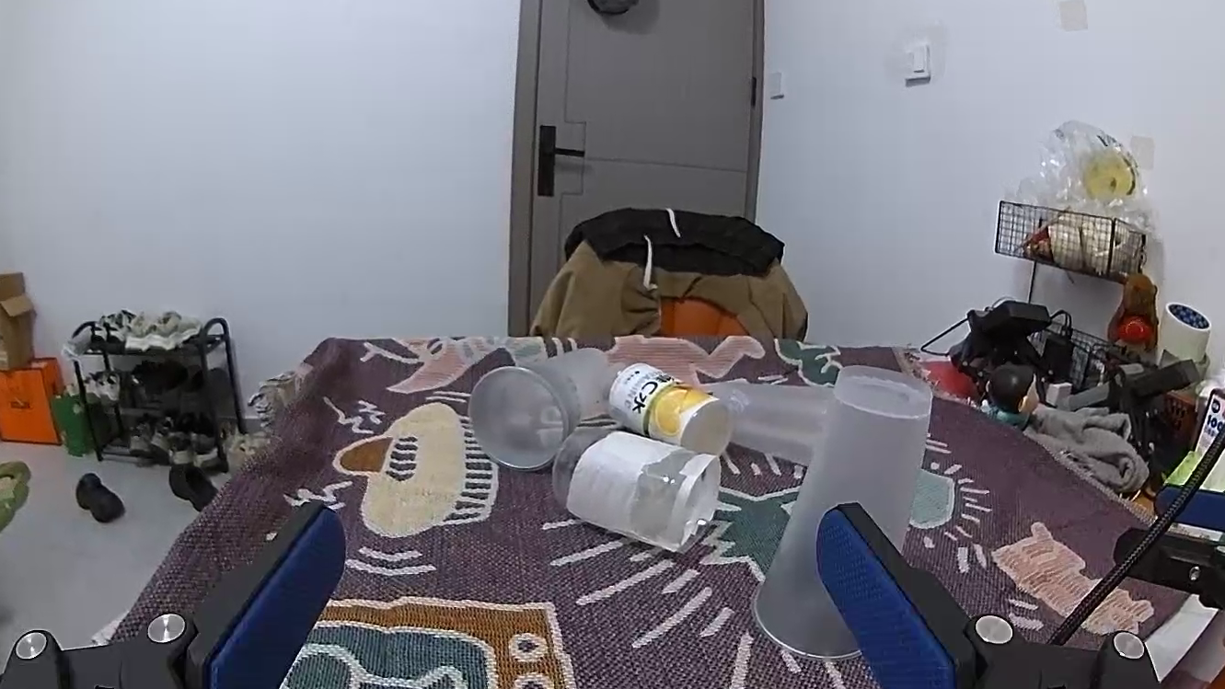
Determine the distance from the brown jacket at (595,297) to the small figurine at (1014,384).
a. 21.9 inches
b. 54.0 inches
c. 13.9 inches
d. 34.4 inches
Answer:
d
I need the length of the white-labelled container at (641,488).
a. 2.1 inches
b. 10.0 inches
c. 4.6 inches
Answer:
c
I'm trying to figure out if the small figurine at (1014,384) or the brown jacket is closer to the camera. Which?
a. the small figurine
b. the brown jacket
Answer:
a
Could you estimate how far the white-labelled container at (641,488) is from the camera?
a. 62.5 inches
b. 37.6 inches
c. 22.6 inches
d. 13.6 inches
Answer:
d
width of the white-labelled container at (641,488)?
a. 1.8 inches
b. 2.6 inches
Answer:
b
